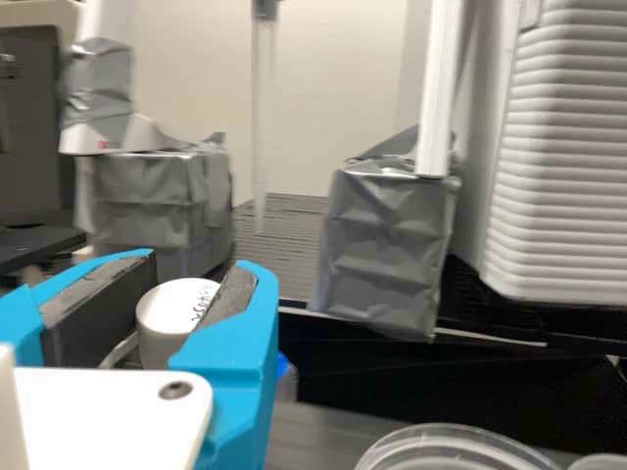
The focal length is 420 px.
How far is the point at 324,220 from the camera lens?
306mm

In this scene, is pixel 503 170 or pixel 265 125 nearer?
pixel 503 170

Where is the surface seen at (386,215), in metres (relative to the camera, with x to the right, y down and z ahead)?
(0.051, -0.014, 0.293)

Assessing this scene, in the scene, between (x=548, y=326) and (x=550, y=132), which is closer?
(x=550, y=132)

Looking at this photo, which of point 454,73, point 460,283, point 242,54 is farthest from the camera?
point 242,54

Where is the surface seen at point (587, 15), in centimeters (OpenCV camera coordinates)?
(14.7, -11.9, 23.1)

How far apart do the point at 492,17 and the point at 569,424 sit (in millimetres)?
436

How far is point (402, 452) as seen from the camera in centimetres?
18.4

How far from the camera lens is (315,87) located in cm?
78.1

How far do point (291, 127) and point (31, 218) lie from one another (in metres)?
0.467

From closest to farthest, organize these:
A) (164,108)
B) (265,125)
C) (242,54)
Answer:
(265,125)
(242,54)
(164,108)

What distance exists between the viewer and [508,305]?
35.2 centimetres

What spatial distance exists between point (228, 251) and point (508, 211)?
0.280m

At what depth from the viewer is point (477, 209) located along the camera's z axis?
1.025 feet

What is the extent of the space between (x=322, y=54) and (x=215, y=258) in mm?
505

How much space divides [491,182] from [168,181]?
0.808 ft

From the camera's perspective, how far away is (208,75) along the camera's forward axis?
81.3 centimetres

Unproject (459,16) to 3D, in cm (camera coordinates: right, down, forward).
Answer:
(8.8, -13.2, 25.9)

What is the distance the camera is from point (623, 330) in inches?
12.68

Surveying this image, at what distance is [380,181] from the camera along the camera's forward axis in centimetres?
28.8

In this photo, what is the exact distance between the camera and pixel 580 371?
0.548 m

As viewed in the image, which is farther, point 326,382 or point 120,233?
point 326,382

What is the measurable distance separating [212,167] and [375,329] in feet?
0.668
